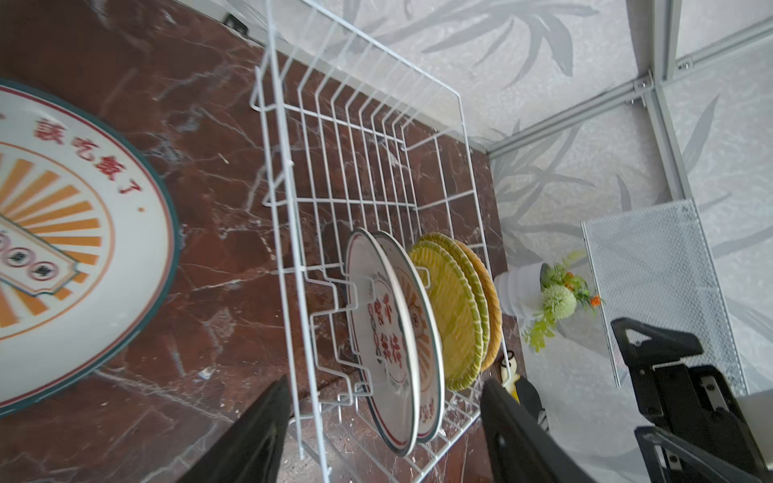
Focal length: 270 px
### Tell me whether the jaws would still fall short of the white sunburst plate at <87, 213> once pushed 6 centimeters along their axis. True or false?
true

### Please report the left/right offset of the white sunburst plate at <87, 213> from the gripper. A rough figure will do. Answer in a sentence.
The left/right gap between the gripper fingers and the white sunburst plate at <87, 213> measures 23 centimeters to the left.

### How much up or down, in end-effector terms, separates the jaws' aim from the white sunburst plate at <87, 213>? A rough figure will do. Answer in a sentence.
From the hand camera's perspective, the white sunburst plate at <87, 213> is offset from the gripper centerline by 1 centimeter up.

